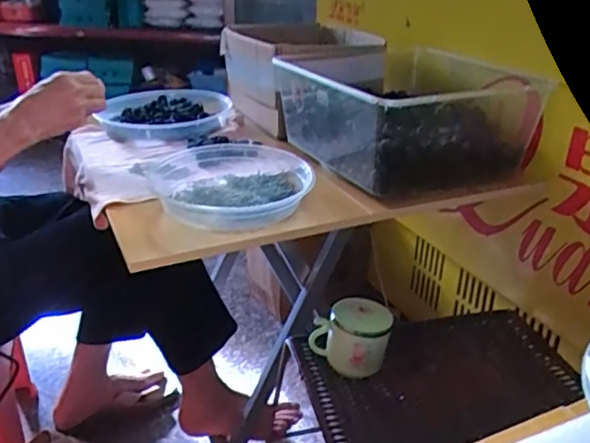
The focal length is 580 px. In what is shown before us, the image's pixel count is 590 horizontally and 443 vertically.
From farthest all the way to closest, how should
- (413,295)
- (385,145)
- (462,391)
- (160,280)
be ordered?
(413,295), (160,280), (462,391), (385,145)

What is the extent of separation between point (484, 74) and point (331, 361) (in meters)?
0.60

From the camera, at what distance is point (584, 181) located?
837mm

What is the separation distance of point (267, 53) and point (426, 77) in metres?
0.29

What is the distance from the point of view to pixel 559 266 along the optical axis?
2.932 ft

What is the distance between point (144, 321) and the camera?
104.3 centimetres

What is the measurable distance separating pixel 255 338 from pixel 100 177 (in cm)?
68.7

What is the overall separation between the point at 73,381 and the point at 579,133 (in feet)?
3.43

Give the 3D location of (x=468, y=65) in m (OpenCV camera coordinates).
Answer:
(0.312, -0.281, 1.046)

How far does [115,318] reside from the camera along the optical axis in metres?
1.01

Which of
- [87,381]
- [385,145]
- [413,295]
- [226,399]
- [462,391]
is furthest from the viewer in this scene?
[413,295]

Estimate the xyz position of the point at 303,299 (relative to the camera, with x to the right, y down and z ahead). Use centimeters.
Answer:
(1.5, 13.5, 100.7)

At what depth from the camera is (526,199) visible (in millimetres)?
958

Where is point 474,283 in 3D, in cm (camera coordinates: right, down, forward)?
(39.4, 13.6, 127.4)

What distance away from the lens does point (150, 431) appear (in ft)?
3.90

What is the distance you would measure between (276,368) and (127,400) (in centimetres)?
43.2

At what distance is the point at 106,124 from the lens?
4.027 feet

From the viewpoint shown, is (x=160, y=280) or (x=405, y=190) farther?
(x=160, y=280)

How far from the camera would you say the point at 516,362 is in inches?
35.31

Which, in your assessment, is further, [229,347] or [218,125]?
[229,347]

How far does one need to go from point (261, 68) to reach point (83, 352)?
2.198 ft

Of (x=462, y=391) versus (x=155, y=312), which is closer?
(x=462, y=391)

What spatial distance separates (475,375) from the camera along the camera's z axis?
877 mm
